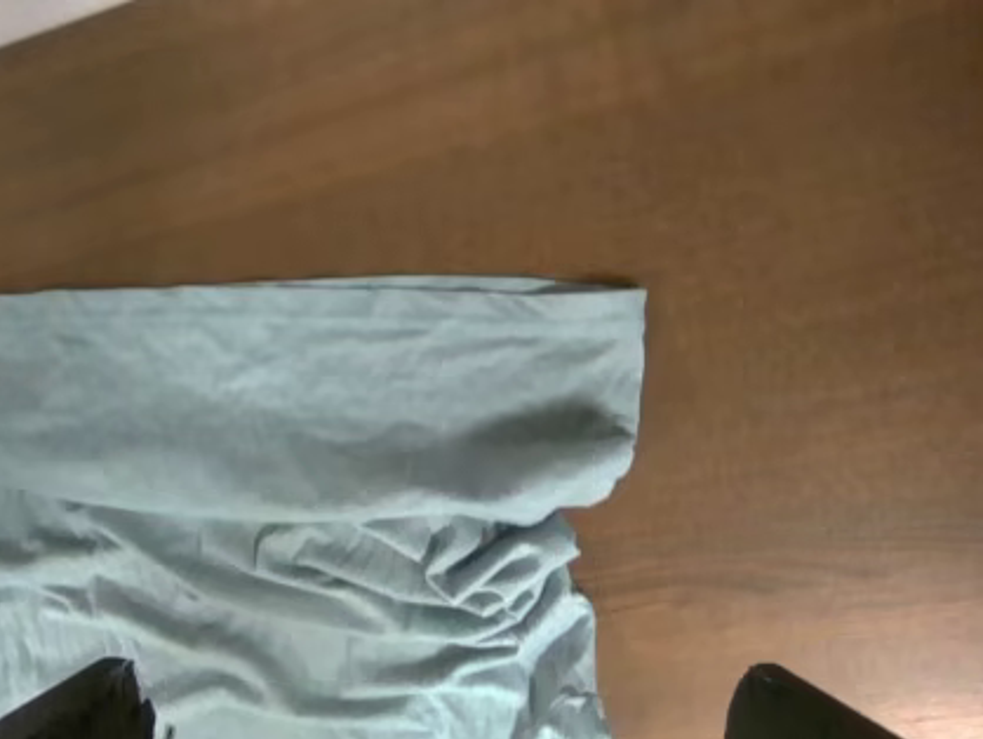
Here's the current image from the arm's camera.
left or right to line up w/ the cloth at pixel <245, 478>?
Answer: left
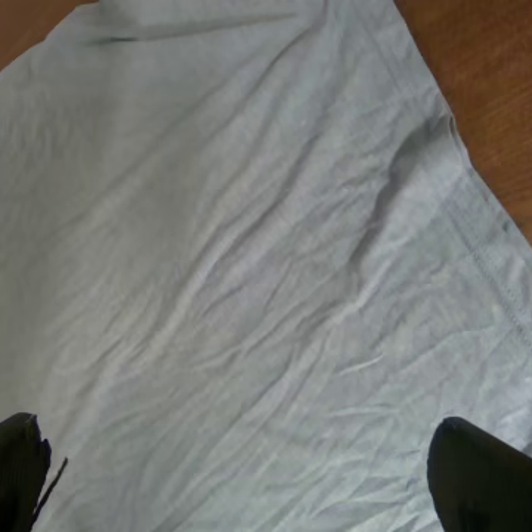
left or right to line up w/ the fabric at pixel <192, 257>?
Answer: left
